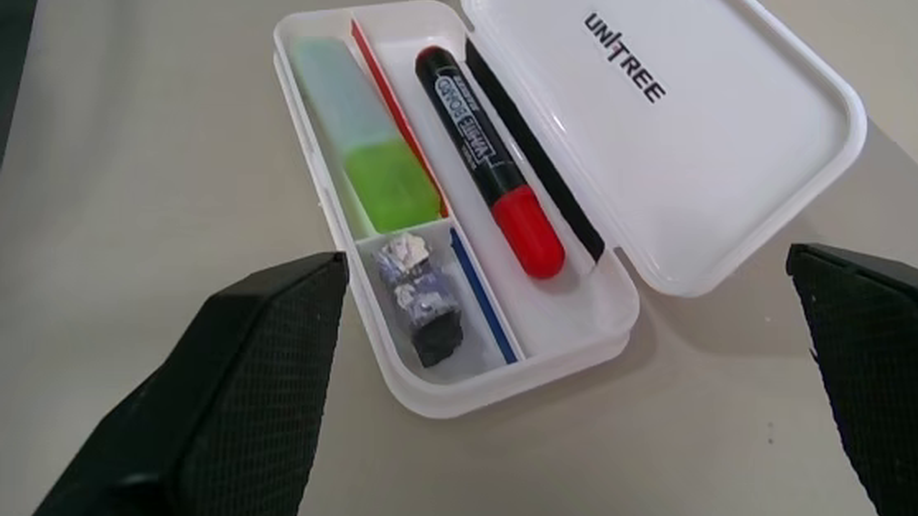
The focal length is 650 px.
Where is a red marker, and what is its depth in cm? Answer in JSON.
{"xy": [515, 205], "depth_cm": 24.4}
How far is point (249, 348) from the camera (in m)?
0.068
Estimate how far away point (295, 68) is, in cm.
29.1
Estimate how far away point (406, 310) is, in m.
0.210
